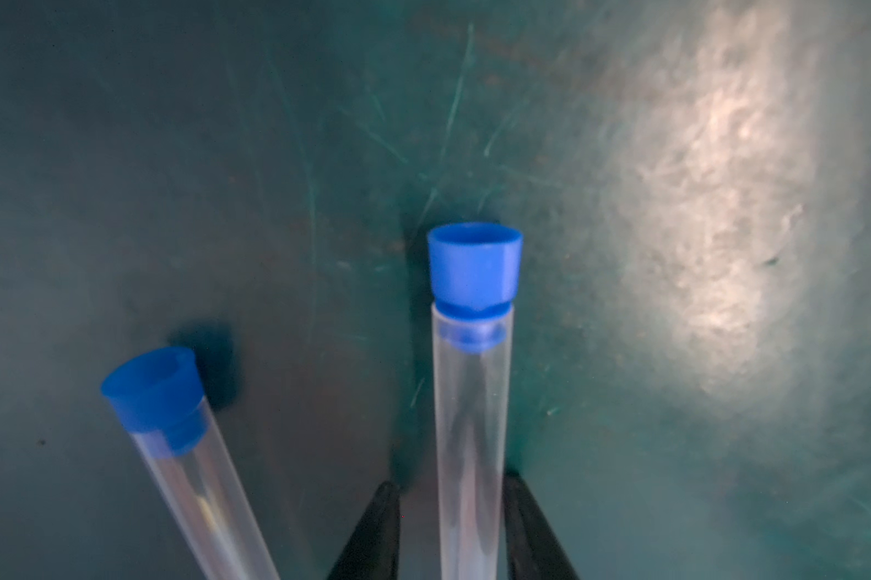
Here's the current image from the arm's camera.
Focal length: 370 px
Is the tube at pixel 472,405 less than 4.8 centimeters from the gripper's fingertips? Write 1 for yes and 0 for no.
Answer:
1
